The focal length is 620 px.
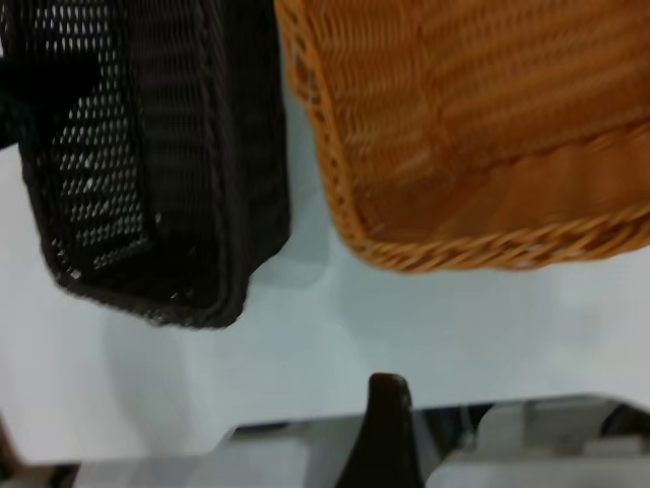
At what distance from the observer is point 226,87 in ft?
1.13

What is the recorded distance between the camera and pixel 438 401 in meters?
0.42

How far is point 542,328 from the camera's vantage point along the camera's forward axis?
36.3 cm

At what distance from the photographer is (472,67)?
13.44 inches

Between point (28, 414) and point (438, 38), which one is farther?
point (28, 414)

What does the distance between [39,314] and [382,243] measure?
52.5cm

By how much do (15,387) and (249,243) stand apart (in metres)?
0.54

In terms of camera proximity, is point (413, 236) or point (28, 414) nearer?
point (413, 236)

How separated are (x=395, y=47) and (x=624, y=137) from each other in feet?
0.42

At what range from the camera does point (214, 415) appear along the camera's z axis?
1.829 ft

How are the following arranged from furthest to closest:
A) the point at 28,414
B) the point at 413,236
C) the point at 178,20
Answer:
the point at 28,414
the point at 178,20
the point at 413,236

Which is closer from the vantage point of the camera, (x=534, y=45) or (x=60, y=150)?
(x=534, y=45)

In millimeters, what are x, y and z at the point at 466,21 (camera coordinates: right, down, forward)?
(80, -124, 339)

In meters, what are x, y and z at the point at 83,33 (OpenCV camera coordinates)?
(-0.174, -0.160, 0.460)

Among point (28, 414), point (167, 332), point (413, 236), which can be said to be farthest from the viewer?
point (28, 414)

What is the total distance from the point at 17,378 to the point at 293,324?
0.46 m

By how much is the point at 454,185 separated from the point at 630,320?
118 mm

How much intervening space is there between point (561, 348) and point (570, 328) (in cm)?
1.4

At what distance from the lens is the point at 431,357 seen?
1.350 feet

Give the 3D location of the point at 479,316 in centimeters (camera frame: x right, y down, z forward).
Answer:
(9.9, 4.2, 38.4)

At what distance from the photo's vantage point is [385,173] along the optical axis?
1.080 ft

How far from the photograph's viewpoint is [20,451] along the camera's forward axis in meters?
0.80

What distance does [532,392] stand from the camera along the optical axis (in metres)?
0.38
